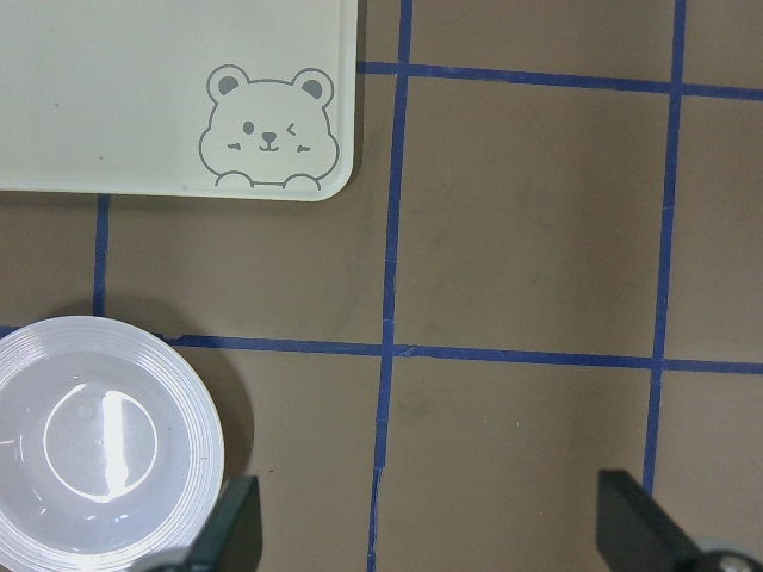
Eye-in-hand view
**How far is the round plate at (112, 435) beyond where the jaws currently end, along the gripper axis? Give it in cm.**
The round plate at (112, 435): 29.8 centimeters.

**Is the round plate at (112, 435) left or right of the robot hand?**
That's left.

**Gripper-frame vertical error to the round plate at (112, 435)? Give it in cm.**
Move 10.3 centimeters down.

